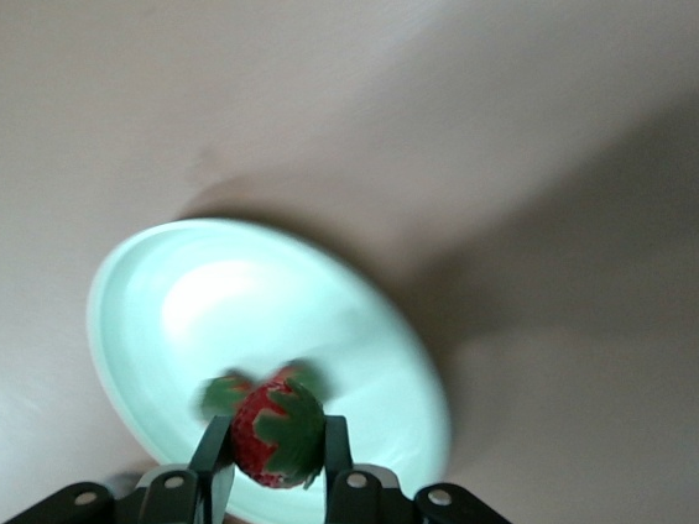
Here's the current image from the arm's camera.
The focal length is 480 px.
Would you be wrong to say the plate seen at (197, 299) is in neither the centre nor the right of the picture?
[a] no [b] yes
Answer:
a
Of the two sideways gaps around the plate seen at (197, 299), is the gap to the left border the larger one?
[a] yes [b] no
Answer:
b
